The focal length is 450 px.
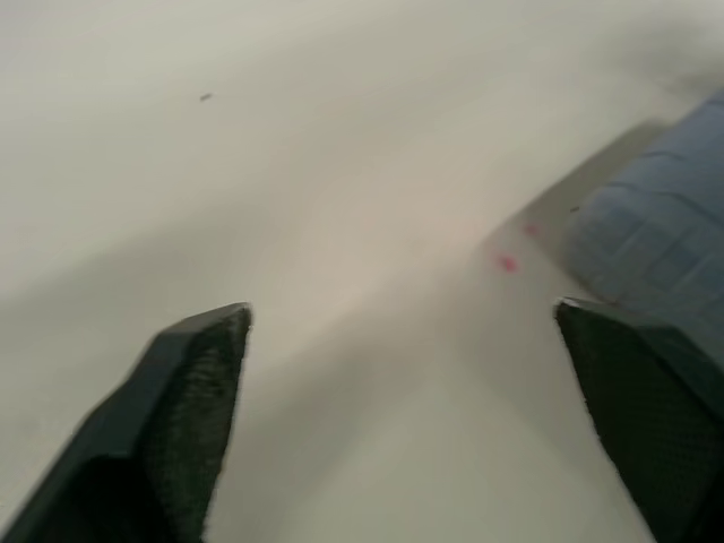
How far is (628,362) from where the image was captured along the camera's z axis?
7.5 centimetres

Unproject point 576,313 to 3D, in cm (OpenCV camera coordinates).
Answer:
(4.5, 0.9, 9.4)

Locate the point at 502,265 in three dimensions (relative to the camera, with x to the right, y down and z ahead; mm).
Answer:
(65, -4, 212)

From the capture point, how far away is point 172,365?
6.5 centimetres

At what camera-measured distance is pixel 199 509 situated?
0.227 feet

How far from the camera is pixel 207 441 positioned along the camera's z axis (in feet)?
0.239

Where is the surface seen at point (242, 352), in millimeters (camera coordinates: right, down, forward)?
(-27, 17, 98)

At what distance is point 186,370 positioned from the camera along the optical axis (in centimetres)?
6.6

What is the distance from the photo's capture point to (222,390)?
82 mm

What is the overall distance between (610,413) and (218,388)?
0.072m

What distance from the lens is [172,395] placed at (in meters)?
0.062

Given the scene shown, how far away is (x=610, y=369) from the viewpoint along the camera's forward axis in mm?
82

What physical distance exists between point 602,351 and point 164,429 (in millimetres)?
76

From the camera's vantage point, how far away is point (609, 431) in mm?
83
